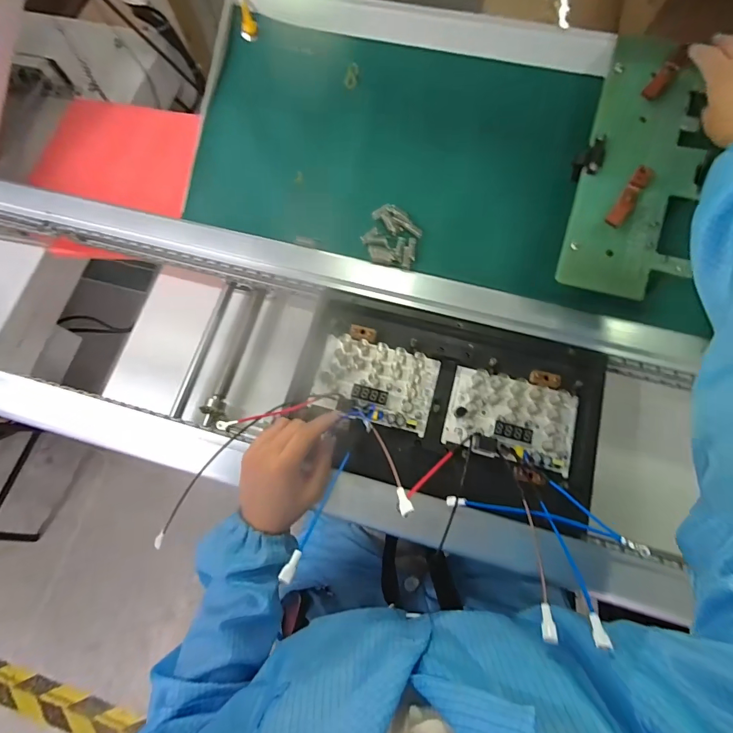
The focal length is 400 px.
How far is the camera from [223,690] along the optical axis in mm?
368

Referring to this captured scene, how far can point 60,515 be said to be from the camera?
3.806 feet

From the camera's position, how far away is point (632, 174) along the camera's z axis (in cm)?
43.3

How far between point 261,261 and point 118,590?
1161 millimetres

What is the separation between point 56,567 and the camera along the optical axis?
1124 millimetres

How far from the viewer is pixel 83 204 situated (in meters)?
0.535

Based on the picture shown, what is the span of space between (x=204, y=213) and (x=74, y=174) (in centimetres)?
29.4

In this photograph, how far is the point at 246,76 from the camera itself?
21.28 inches

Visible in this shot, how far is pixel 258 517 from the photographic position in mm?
384

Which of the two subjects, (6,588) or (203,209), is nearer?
(203,209)

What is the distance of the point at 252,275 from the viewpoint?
1.712 ft

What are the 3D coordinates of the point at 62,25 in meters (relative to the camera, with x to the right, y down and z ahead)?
(-0.530, -0.595, 0.694)

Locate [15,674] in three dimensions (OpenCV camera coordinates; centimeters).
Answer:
(-93.3, 81.8, 105.7)

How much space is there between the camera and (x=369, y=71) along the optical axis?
1.693 feet

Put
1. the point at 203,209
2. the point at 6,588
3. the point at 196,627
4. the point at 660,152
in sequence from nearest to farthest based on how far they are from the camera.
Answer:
1. the point at 196,627
2. the point at 660,152
3. the point at 203,209
4. the point at 6,588

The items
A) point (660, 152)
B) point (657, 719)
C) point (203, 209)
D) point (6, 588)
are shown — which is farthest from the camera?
point (6, 588)

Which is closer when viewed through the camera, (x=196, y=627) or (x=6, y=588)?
(x=196, y=627)

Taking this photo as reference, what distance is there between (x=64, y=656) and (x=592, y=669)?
139.0 centimetres

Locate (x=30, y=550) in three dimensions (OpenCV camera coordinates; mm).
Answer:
(-953, 521, 1130)

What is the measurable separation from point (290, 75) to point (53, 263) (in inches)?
19.57

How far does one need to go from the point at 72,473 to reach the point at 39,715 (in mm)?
615

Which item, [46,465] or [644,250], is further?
[46,465]

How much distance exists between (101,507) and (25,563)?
0.243 meters
